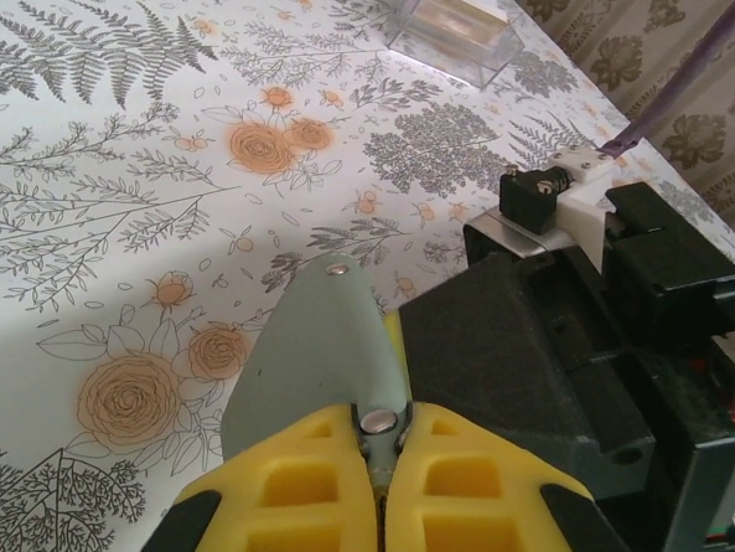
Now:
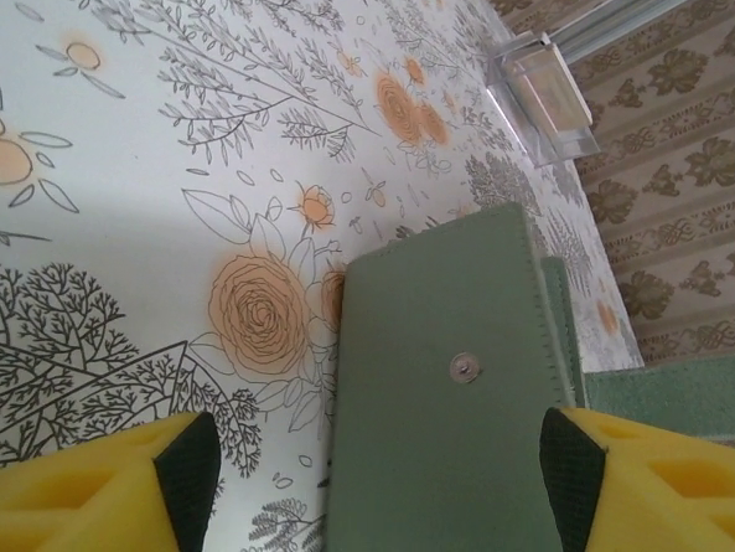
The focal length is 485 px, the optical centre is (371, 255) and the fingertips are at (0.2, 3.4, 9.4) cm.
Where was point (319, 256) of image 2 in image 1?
[181, 328]
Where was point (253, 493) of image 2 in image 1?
[142, 531]
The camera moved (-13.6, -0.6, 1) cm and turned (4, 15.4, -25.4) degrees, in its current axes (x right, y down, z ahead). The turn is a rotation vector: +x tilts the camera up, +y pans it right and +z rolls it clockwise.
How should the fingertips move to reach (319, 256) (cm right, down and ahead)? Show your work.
Same point in image 1: (181, 328)
Lens distortion: small
Corrected for the turn = (181, 328) rotated by (-4, -15.4, 25.4) degrees = (-14, 241)
Shift in x = -14 - 319 = -333 px
Pixels from centre = -14 - 371 = -385 px
Depth = (focal length * move right - pixels from centre * move ahead) / shift = (485 * (-13.6) - (-385) * 1) / (-333) = (-6596 - (-385)) / (-333) = -6211 / (-333) = 18.7 cm
Right of the camera = (x - centre x) * depth / focal length = (319 - 371) * 18.7 / 485 = -2.0 cm
Down from the camera = (y - centre y) * depth / focal length = (256 - 255) * 18.7 / 485 = 0.0 cm
From the fingertips = (right, down, depth) - fingertips = (-2.0, 0.0, 18.7) - (0.2, 3.4, 9.4) = (-2.2, -3.4, 9.3) cm
Would the fingertips close on that exact spot? no
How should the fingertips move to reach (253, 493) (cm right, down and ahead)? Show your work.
Same point in image 1: (142, 531)
Lens distortion: small
Corrected for the turn = (142, 531) rotated by (-4, -15.4, 25.4) degrees = (-202, 453)
Shift in x = -202 - 253 = -455 px
Pixels from centre = -202 - 371 = -573 px
Depth = (focal length * move right - pixels from centre * move ahead) / shift = (485 * (-13.6) - (-573) * 1) / (-455) = (-6596 - (-573)) / (-455) = -6023 / (-455) = 13.2 cm
Right of the camera = (x - centre x) * depth / focal length = (253 - 371) * 13.2 / 485 = -3.2 cm
Down from the camera = (y - centre y) * depth / focal length = (493 - 255) * 13.2 / 485 = 6.5 cm
From the fingertips = (right, down, depth) - fingertips = (-3.2, 6.5, 13.2) - (0.2, 3.4, 9.4) = (-3.4, 3.1, 3.8) cm
Would the fingertips close on that exact spot? no
